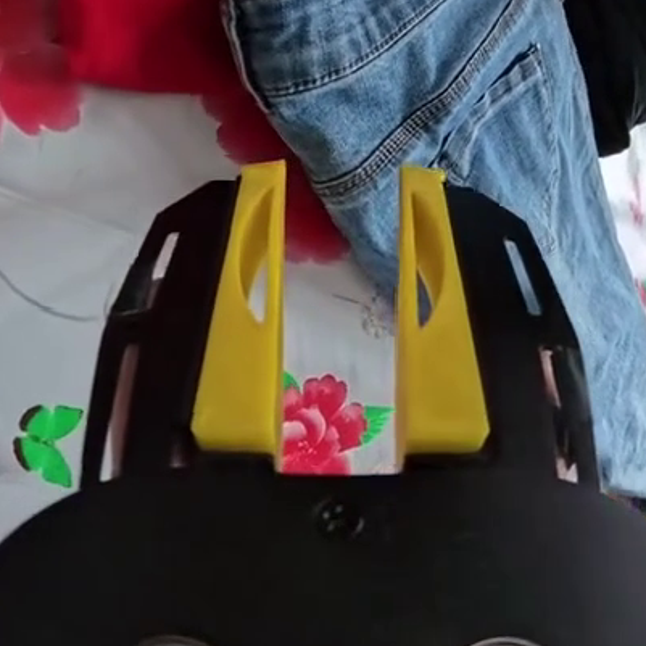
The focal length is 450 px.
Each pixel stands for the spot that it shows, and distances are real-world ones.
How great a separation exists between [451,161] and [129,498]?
21.9cm

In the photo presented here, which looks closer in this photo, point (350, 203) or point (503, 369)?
point (503, 369)

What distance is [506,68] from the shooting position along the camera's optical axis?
0.741ft

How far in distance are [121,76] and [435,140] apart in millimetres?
148

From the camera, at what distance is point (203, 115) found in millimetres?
176

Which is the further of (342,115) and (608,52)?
(608,52)

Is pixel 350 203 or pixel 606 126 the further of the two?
pixel 606 126

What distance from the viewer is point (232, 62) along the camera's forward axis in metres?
0.169

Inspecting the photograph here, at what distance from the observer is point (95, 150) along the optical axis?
15.6 centimetres

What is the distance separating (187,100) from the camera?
6.71 inches

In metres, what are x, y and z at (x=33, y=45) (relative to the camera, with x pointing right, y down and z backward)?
(-0.115, -0.095, -0.130)

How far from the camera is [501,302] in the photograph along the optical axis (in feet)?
0.278

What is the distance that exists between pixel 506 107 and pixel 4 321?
28.3 centimetres

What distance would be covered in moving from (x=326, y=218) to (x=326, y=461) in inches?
5.21

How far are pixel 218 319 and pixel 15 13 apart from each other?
0.152m

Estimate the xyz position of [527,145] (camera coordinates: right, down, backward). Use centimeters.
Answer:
(13.5, -10.9, -26.1)

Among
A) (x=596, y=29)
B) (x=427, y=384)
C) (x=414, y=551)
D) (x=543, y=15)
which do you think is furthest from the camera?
(x=596, y=29)

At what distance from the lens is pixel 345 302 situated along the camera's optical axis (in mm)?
241

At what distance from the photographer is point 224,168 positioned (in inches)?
7.36

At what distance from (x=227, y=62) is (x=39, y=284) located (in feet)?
0.393

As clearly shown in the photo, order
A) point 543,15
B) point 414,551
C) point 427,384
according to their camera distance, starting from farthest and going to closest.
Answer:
point 543,15 > point 427,384 > point 414,551

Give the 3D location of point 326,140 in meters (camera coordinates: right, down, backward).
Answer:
(0.001, -0.073, -0.173)

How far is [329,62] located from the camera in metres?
0.156
